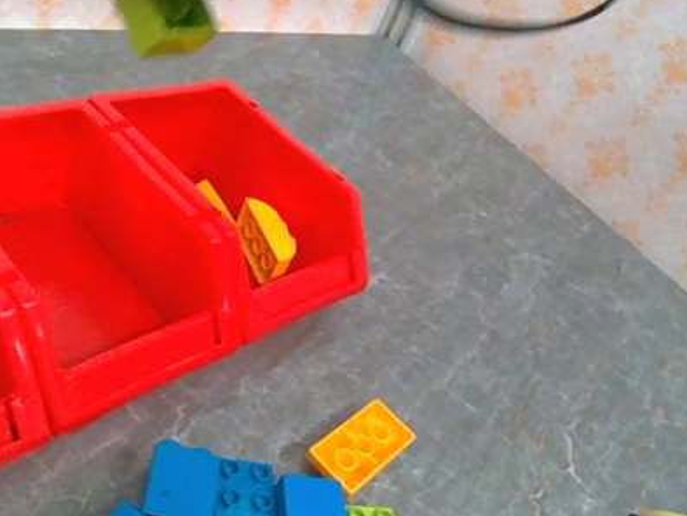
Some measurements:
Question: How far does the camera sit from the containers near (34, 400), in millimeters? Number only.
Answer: 288

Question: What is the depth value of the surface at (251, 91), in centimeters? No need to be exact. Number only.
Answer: 68

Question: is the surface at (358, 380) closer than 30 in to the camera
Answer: yes

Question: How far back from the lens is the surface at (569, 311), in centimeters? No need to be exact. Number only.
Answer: 61

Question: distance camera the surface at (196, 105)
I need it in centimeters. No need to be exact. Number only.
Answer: 48

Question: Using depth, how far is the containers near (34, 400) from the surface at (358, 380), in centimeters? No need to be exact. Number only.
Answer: 22

